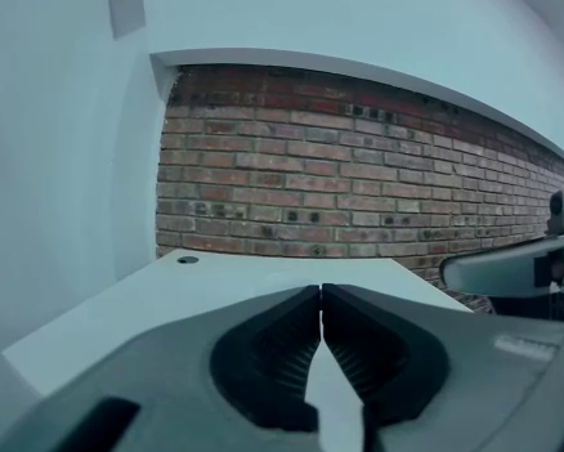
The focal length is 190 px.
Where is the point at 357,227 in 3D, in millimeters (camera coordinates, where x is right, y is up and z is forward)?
(272, -9, 675)

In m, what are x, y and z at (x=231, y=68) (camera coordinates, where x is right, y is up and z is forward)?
(-0.214, 0.579, 0.591)

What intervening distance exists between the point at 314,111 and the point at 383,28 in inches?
15.58

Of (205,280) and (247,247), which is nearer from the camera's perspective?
(205,280)

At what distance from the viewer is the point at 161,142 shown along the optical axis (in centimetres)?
64.3

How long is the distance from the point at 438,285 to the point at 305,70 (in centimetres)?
108.0

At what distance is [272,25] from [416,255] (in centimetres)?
99.9

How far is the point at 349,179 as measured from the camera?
2.131 feet

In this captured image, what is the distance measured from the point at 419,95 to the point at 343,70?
384mm

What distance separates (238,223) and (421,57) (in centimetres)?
89.5

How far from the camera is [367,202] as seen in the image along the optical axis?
0.660 meters

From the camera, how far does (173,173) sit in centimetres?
65.9

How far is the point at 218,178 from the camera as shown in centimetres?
65.8

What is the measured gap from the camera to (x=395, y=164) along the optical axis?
0.635 meters

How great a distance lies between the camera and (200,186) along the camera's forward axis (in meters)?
0.664

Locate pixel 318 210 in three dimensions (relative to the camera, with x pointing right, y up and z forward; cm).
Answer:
(12.7, 5.3, 66.9)

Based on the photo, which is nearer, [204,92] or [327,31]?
[327,31]

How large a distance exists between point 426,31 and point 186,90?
963 mm

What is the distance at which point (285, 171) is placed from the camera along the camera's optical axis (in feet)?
2.135

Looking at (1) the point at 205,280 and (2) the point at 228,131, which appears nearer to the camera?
(1) the point at 205,280

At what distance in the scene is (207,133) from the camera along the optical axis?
0.635 meters
